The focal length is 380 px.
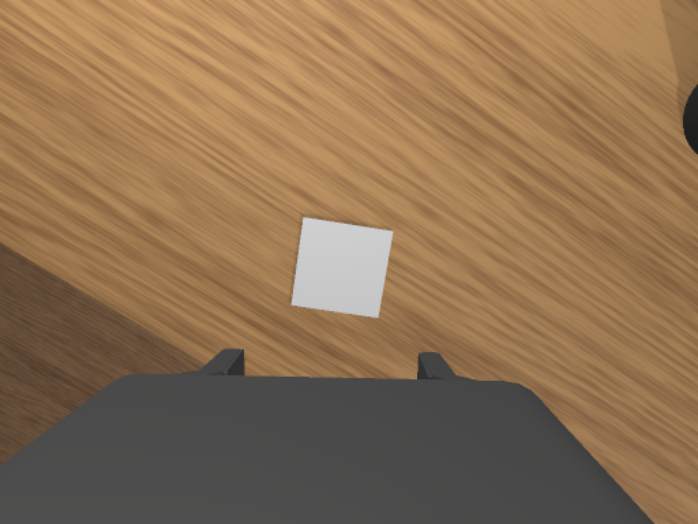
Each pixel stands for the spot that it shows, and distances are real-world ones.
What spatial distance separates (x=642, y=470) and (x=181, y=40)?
64.7cm

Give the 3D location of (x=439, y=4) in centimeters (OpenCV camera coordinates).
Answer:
(8.2, -23.4, 34.3)

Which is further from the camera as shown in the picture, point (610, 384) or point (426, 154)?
point (610, 384)

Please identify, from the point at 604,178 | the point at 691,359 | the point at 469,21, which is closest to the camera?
the point at 469,21

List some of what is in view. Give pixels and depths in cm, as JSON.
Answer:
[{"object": "tile", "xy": [341, 268], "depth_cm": 37.5}]

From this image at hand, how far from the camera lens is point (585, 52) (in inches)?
13.84

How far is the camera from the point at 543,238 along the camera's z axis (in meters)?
0.377

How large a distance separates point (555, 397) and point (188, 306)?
15.57 inches

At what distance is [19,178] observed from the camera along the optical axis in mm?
360

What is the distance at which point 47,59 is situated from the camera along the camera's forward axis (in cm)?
34.5

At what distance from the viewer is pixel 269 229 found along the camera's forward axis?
0.371m

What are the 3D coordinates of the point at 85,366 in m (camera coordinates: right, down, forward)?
(-0.876, 0.346, 1.254)

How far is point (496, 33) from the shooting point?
348 millimetres

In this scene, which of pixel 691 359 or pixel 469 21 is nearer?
pixel 469 21

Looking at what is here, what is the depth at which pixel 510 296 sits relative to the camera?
0.385 metres

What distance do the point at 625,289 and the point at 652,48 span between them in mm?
230

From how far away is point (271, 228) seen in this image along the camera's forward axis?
371mm

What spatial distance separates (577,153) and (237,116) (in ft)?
1.072
